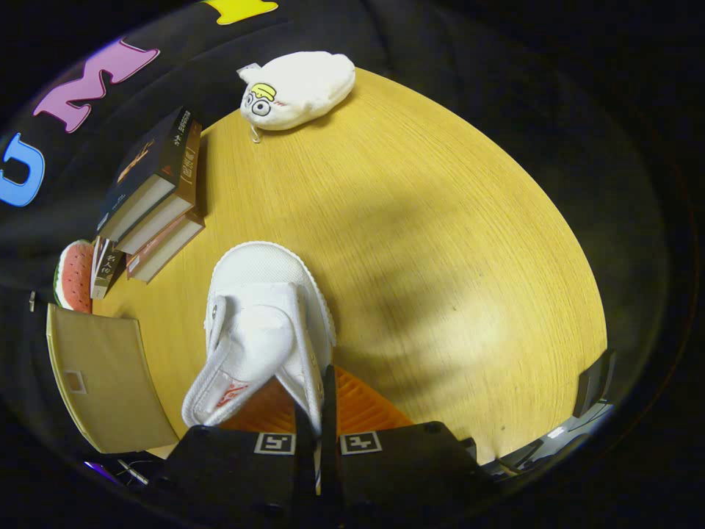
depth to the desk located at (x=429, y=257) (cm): 19.5
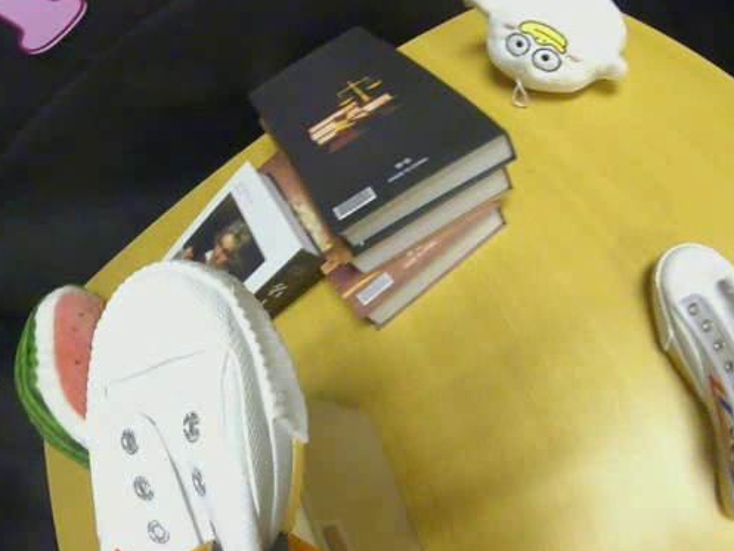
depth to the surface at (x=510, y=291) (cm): 44.0
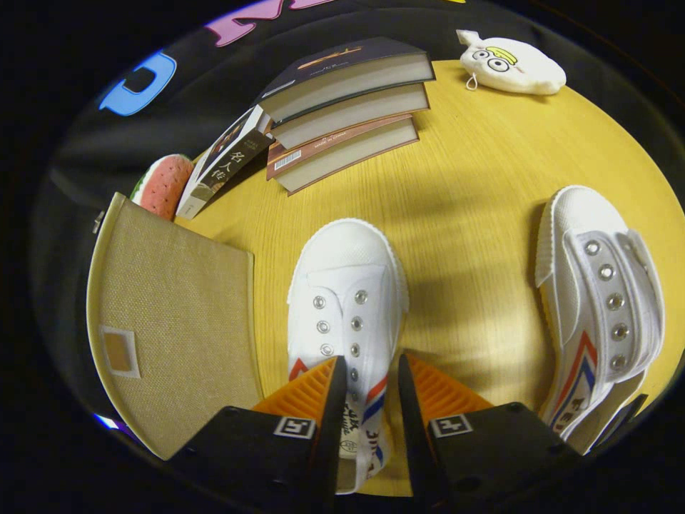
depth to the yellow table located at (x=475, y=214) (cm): 17.1
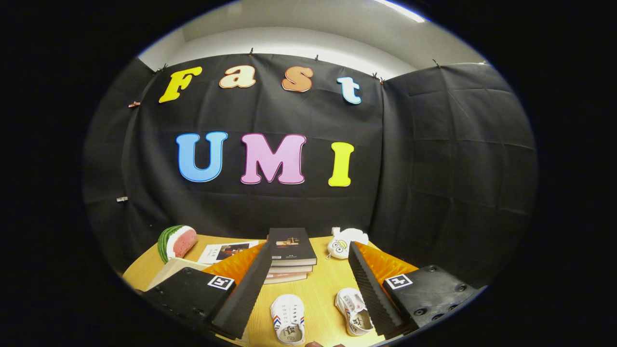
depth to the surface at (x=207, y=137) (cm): 69.2
